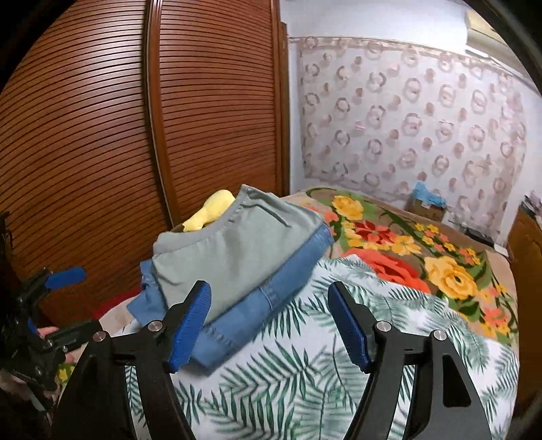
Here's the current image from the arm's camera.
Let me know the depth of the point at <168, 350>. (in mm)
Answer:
71 mm from the camera.
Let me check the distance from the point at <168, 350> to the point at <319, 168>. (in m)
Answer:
About 2.260 m.
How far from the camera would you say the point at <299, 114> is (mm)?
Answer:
It's roughly 1945 mm from the lens.
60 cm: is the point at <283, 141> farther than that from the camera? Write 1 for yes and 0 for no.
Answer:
1
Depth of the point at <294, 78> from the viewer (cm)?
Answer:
The depth is 170.8 cm.
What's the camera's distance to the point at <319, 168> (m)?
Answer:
2.122 m from the camera.
